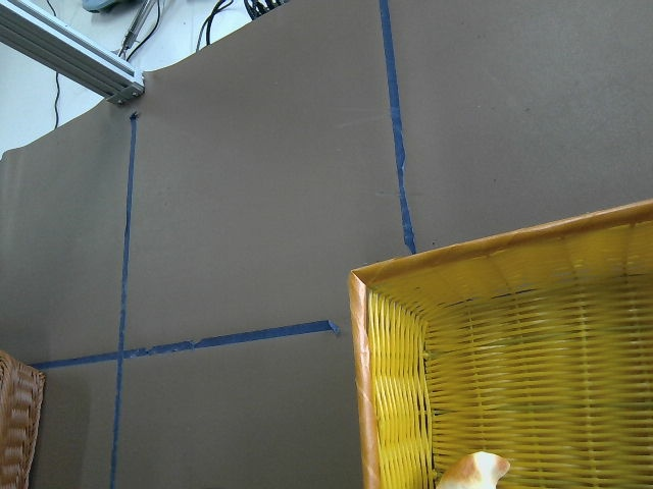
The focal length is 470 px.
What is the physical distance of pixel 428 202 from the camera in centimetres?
42.6

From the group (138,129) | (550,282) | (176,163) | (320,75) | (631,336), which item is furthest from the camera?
(138,129)

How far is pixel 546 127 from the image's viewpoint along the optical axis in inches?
15.26

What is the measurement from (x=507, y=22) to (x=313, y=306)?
12.53 inches

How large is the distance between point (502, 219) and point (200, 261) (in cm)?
34.3

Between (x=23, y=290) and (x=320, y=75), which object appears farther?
(x=23, y=290)

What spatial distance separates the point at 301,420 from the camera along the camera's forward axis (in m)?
0.441

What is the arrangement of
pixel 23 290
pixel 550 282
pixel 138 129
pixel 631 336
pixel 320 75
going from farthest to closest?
pixel 23 290, pixel 138 129, pixel 320 75, pixel 550 282, pixel 631 336

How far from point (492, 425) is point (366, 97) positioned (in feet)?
1.079

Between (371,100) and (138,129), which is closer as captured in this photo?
(371,100)

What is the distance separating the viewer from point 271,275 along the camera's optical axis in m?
0.499

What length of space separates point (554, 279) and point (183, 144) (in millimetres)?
482

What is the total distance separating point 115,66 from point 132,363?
404mm

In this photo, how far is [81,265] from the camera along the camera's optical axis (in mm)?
682

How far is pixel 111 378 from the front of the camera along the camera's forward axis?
1.940 feet

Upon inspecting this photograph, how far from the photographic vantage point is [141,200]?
644mm

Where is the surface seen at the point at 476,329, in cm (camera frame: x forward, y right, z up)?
(36.8, 11.6, -6.8)

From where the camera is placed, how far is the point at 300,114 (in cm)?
53.1

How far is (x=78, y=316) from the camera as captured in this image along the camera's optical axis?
658 mm

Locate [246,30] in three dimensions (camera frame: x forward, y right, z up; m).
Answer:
(0.615, -0.106, 0.278)

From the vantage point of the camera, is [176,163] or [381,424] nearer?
[381,424]

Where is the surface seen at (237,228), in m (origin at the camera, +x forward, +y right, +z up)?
(0.541, -0.104, 0.016)

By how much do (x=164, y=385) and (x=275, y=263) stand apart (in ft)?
0.651
